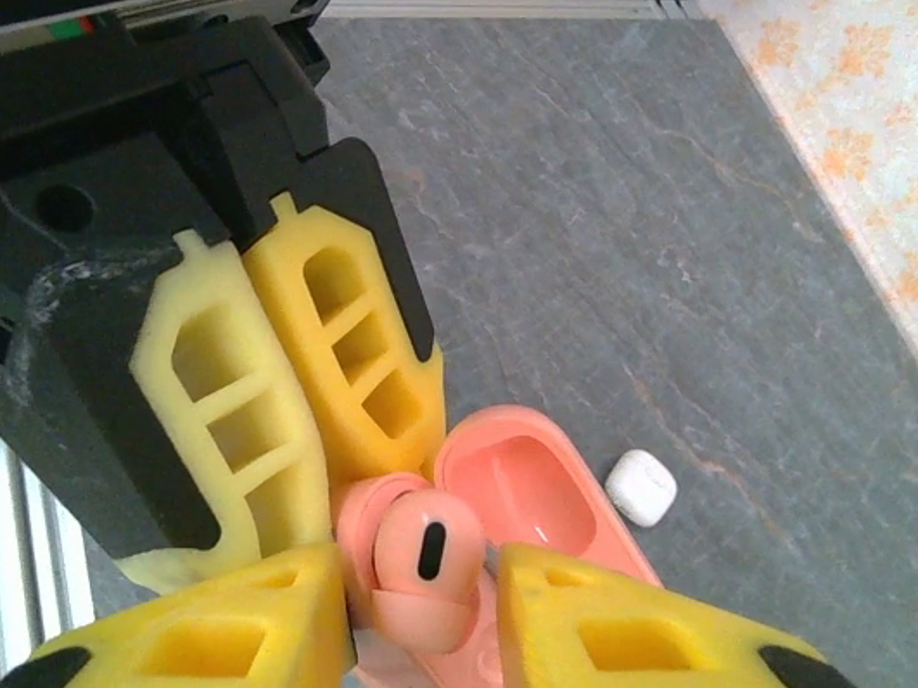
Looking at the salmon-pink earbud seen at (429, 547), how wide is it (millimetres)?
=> 14 mm.
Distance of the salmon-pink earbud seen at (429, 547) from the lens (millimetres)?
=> 90 mm.
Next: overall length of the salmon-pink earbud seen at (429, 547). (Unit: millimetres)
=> 21 mm.
